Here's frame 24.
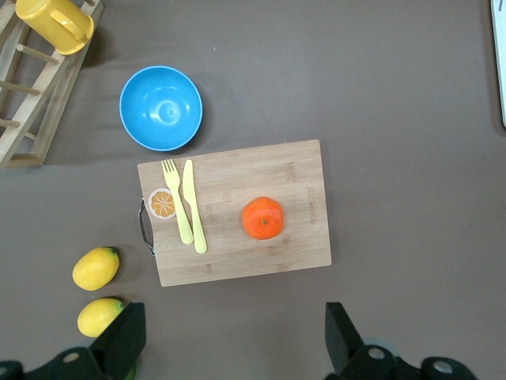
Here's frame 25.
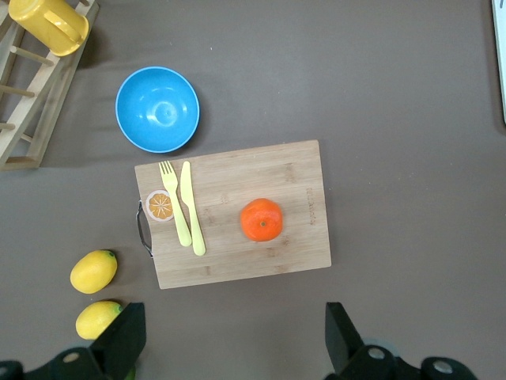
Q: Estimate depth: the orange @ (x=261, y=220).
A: 497 mm
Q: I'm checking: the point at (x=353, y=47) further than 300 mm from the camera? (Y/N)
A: Y
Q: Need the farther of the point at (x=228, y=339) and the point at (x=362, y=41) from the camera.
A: the point at (x=228, y=339)
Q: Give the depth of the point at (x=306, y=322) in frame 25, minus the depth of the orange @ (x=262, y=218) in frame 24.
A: 97 mm
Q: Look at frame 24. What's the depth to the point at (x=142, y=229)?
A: 573 mm
